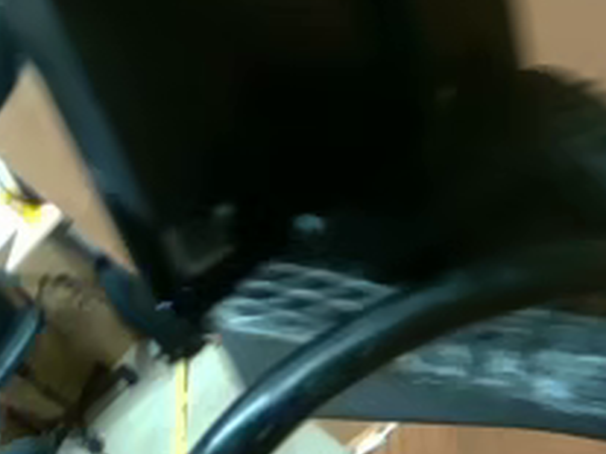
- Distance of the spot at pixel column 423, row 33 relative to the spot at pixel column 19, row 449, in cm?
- approx. 204.7 cm
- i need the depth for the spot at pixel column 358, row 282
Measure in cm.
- approx. 13.2 cm
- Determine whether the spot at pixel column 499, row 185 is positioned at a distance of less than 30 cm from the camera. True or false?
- true
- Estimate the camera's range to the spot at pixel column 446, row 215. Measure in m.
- approx. 0.137 m
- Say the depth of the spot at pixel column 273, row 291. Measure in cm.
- approx. 13.3 cm
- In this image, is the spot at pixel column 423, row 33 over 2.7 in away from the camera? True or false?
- true
